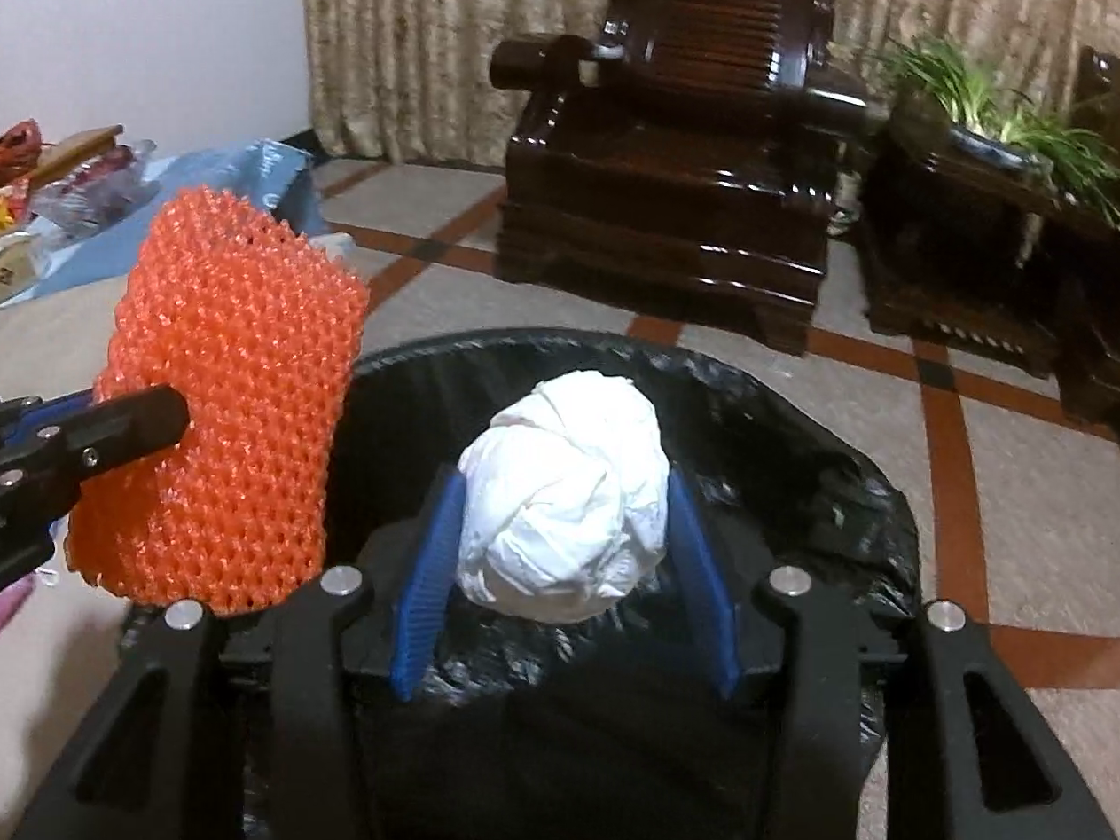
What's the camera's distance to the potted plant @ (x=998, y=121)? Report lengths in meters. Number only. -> 0.931
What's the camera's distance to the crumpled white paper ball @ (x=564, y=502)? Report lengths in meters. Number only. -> 0.096
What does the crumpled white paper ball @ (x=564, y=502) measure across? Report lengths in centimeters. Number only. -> 4.0
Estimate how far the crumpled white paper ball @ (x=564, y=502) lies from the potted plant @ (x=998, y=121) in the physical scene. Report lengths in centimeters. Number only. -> 147.4
